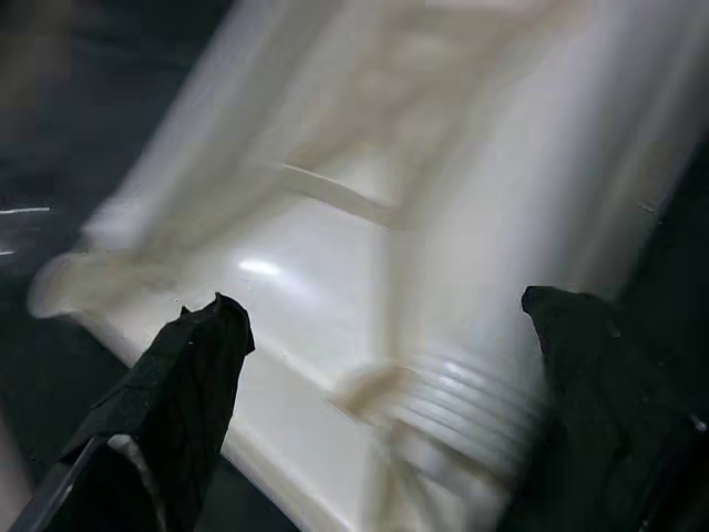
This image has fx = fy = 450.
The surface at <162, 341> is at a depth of 7.8 cm.
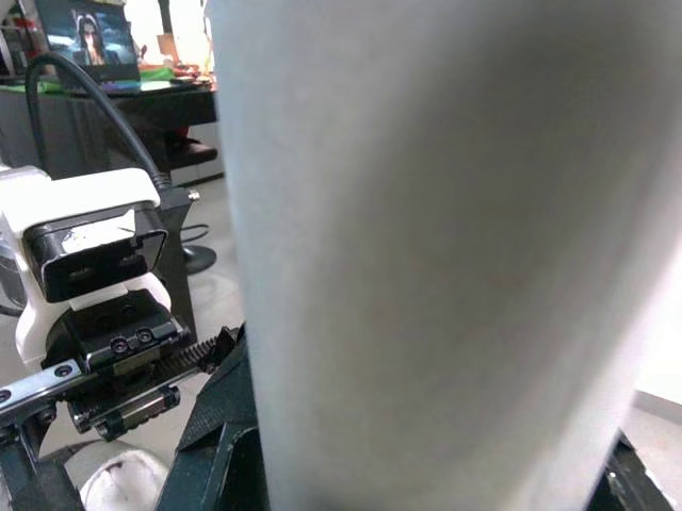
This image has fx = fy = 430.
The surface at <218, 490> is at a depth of 6.1 cm.
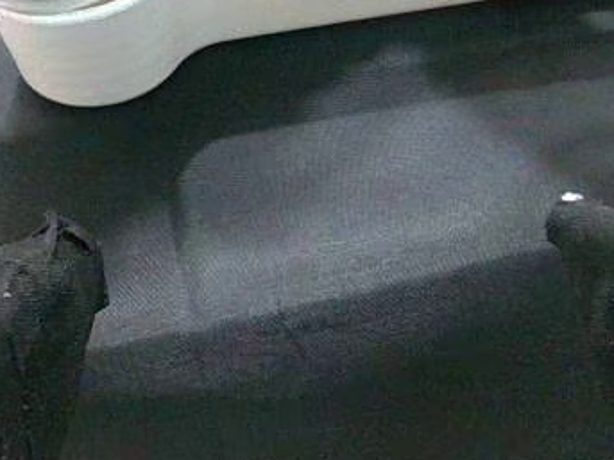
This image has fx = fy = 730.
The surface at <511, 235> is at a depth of 19.8 cm.
